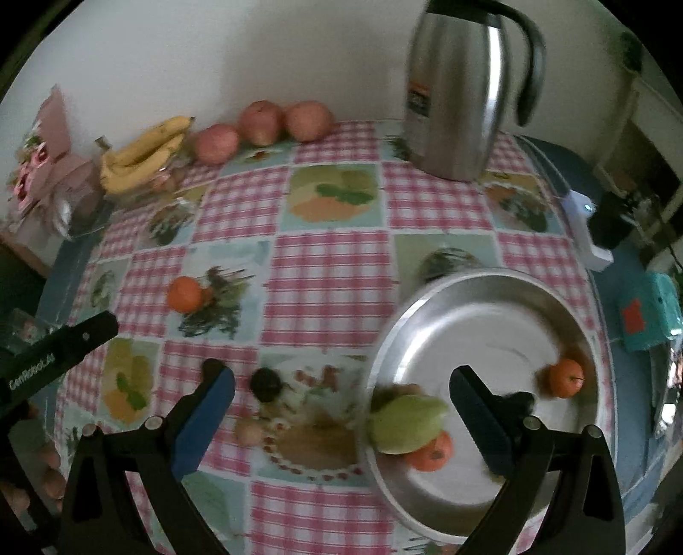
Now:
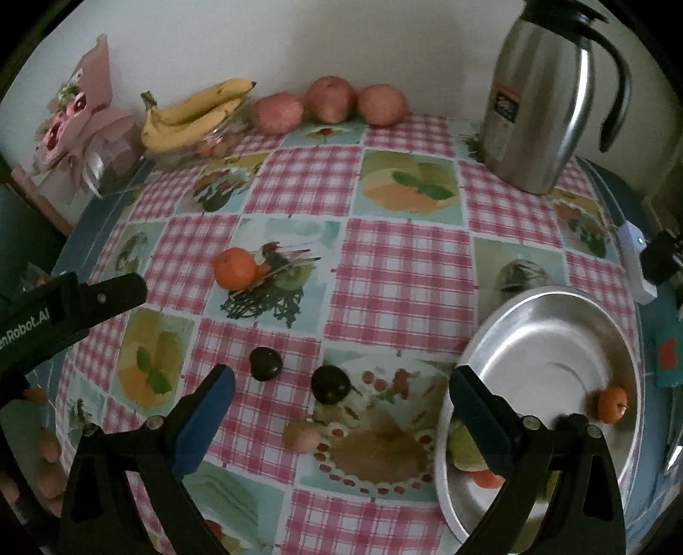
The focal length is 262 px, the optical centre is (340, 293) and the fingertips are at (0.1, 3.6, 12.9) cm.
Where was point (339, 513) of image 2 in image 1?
[293, 501]
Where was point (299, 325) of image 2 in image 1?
[240, 337]
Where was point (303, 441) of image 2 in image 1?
[252, 436]
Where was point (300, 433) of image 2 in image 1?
[249, 429]
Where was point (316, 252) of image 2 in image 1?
[251, 270]
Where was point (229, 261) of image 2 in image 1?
[179, 289]
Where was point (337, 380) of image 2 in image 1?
[269, 380]
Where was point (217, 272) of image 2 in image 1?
[171, 299]
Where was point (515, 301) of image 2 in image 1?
[428, 289]
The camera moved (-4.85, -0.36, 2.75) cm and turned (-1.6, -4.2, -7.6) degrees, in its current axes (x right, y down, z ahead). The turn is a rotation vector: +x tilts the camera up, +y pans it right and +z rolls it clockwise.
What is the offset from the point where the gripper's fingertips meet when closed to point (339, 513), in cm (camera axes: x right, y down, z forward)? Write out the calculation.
Match in image 1: (293, 501)
Lens distortion: too large to triangulate
Depth by eye ≈ 14.7 cm
Right of the camera ≈ -0.1 cm
Down from the camera ≈ 16.8 cm
From the fingertips = (right, down, depth) − fingertips = (-0.1, 16.8, 14.7) − (0.1, 3.6, 12.9) = (-0.2, 13.2, 1.8) cm
Is that point where the fingertips would close? no
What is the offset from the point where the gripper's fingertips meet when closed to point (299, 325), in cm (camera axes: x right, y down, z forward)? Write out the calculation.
Match in image 1: (240, 337)
Lens distortion: too large to triangulate
Depth by eye ≈ 21.4 cm
Right of the camera = (x − centre x) × depth ÷ focal length = (299 − 340) × 21.4 ÷ 262 = -3.3 cm
Down from the camera = (y − centre y) × depth ÷ focal length = (325 − 293) × 21.4 ÷ 262 = 2.6 cm
From the fingertips = (right, down, depth) − fingertips = (-3.3, 2.6, 21.4) − (0.1, 3.6, 12.9) = (-3.4, -1.0, 8.5) cm
Is that point where the fingertips would close? no
